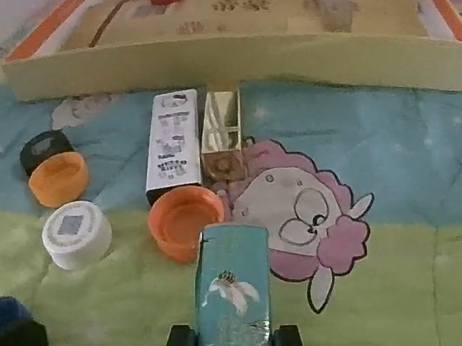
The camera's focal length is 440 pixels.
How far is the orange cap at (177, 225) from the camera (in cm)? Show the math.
True size ~ 3.2 cm
Opposite edges: (160, 250), (205, 188)
Size in the image = sqrt((205 - 160)**2 + (250 - 188)**2) = 77 px
Depth = focal length * true size / size in the image = 440 * 3.2 / 77 = 18.3 cm
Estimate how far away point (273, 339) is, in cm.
11.8
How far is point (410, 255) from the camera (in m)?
0.164
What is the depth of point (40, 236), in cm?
19.3
